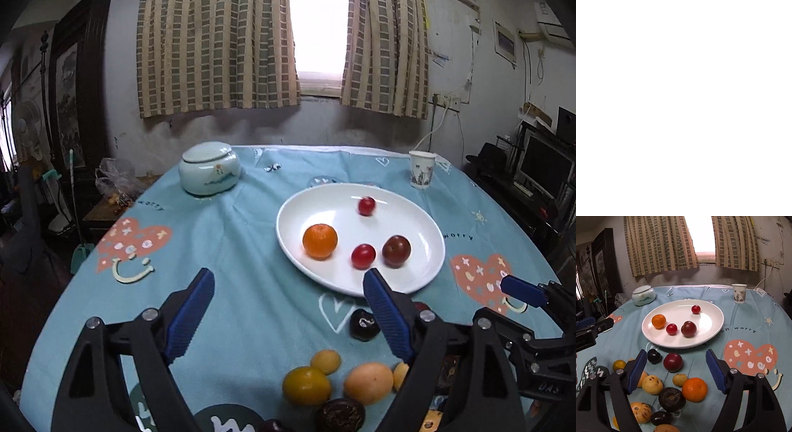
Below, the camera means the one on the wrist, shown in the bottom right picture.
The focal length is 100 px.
Query: Assess if the paper cup at <739, 293> is at a larger distance from the camera than the pale green lidded jar at <643, 295>.
A) No
B) Yes
Result: A) No
Query: Please identify which of the spot at pixel <720, 281> and the dark red plum at <688, 329> is nearest the camera.
A) the dark red plum at <688, 329>
B) the spot at pixel <720, 281>
Result: A) the dark red plum at <688, 329>
Query: How far does the spot at pixel <620, 316> lie from the point of view of this shot?
A) 9.9 inches
B) 17.2 inches
C) 51.5 inches
D) 29.8 inches
Result: B) 17.2 inches
Query: Depth of the spot at pixel <660, 404> from the viewer?
A) 5.1 inches
B) 1.4 inches
C) 2.7 inches
Result: A) 5.1 inches
Query: Depth reading at the spot at pixel <626, 327>?
A) 61.6 inches
B) 14.0 inches
C) 29.4 inches
Result: B) 14.0 inches
Query: Next, the distance between the dark red plum at <688, 329> and the pale green lidded jar at <643, 295>.
A) 13.6 inches
B) 21.6 inches
Result: A) 13.6 inches
Query: Judge whether the spot at pixel <660, 388> lies more than 10 inches away from the camera.
A) Yes
B) No
Result: B) No
